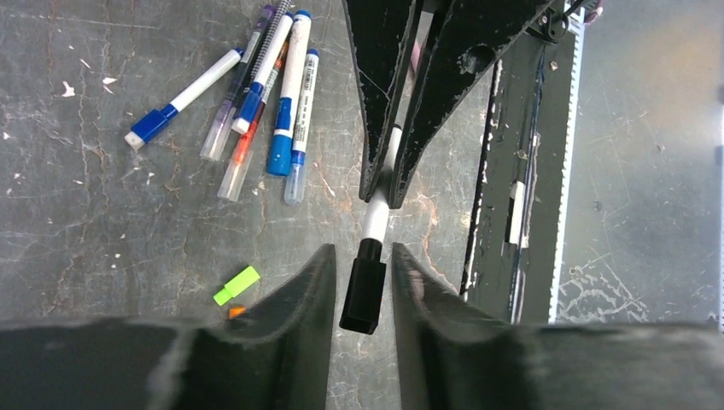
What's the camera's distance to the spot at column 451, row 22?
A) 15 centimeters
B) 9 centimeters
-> B) 9 centimeters
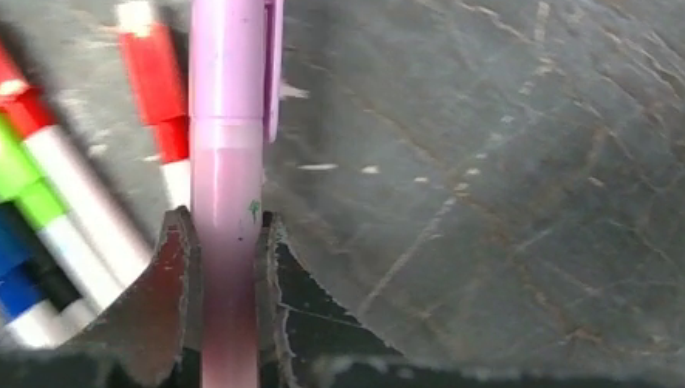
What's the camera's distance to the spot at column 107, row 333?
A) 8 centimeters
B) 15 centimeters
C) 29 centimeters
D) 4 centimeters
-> A) 8 centimeters
